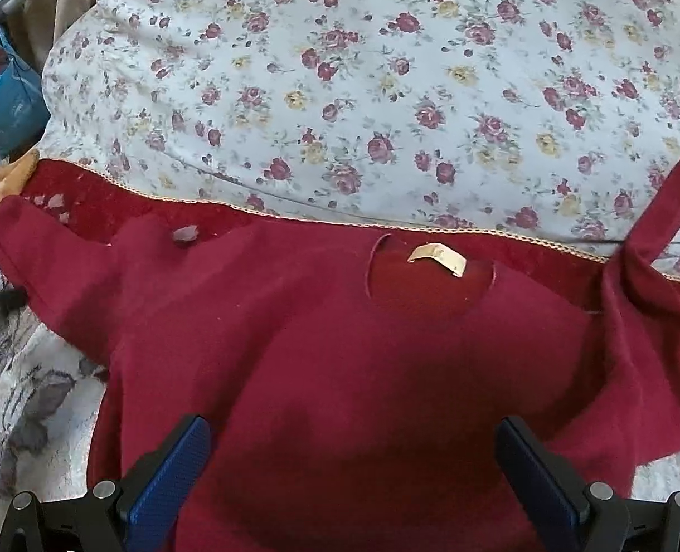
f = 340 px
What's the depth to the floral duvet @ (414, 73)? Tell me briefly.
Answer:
It's 29.6 centimeters away.
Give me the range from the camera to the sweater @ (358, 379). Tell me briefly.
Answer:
Roughly 19.1 centimeters from the viewpoint.
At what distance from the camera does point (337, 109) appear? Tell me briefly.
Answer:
32.4 centimeters or so.
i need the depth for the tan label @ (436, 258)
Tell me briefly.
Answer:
Roughly 26.9 centimeters.
